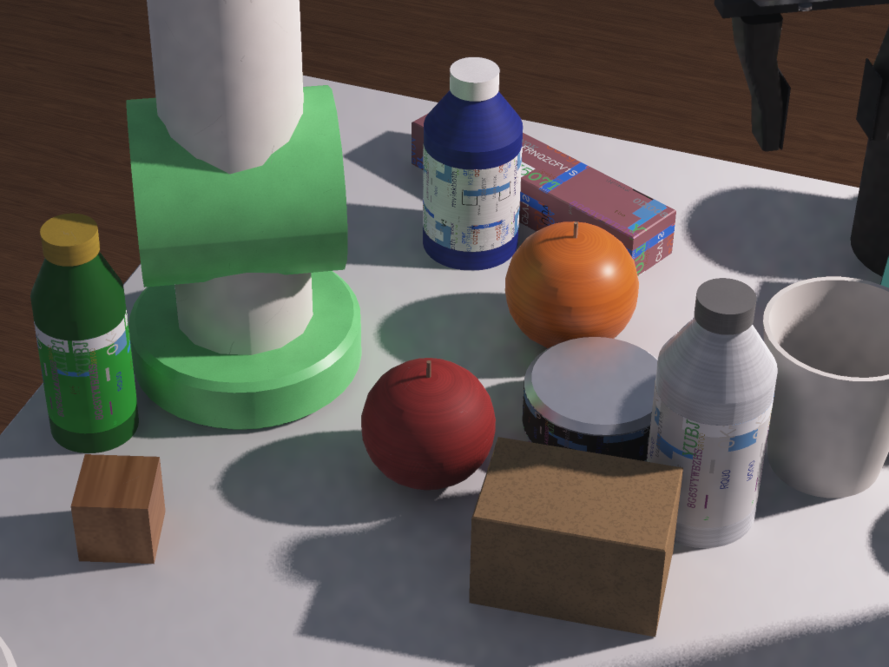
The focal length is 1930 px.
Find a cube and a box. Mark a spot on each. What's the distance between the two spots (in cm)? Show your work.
Cube: pixel (118, 509), depth ~ 99.3 cm
Box: pixel (574, 536), depth ~ 95.0 cm
Difference across the image ~ 23.2 cm
Depth difference = 99.3 - 95.0 = 4.3 cm
Straight-line distance = sqrt(difference across the image**2 + depth difference**2) = sqrt(23.2**2 + 4.3**2) = 23.6 cm
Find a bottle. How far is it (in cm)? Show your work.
Location: (471, 171)
Edges: (470, 270), (474, 57)
Size in the image = sqrt((474 - 470)**2 + (270 - 57)**2) = 213 px
True size ~ 13.7 cm
Depth = focal length * true size / size in the image = 1930 * 13.7 / 213 = 124.1 cm
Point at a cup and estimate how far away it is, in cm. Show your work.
Location: (821, 408)
Edges: (826, 277), (826, 497)
Size in the image = 497 - 277 = 220 px
True size ~ 12.1 cm
Depth = focal length * true size / size in the image = 1930 * 12.1 / 220 = 106.2 cm
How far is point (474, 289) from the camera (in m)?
1.21
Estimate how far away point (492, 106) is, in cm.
116.8
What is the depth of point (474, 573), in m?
0.98
